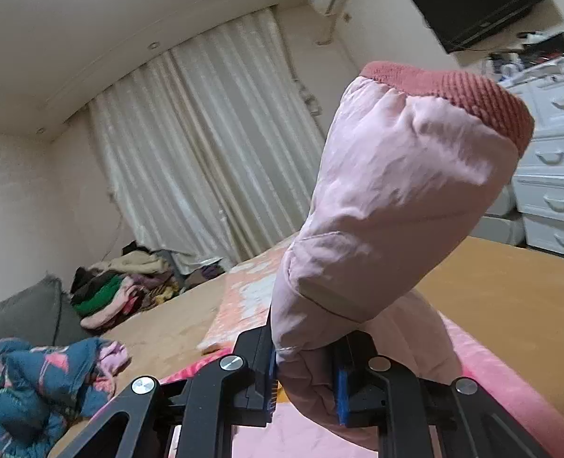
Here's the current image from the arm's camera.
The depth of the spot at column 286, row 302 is 0.08 meters.
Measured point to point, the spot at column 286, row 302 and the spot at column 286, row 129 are 2.79 meters apart.
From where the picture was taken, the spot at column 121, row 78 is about 2.46 meters away.
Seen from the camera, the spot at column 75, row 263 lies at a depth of 2.37 meters.
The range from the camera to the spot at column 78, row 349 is 0.86 meters.
